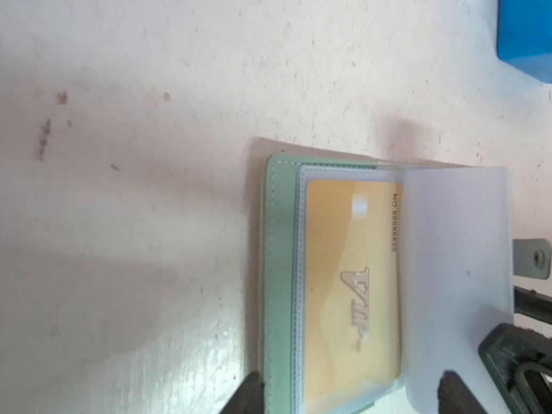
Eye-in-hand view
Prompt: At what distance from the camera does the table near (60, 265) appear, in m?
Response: 0.111 m

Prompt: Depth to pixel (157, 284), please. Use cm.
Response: 12.2 cm

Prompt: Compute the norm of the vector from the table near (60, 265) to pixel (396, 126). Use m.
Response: 0.135 m

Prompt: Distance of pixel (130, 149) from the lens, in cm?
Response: 11.6 cm

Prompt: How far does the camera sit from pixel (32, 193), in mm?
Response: 107 mm

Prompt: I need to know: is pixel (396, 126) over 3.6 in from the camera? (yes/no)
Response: Yes

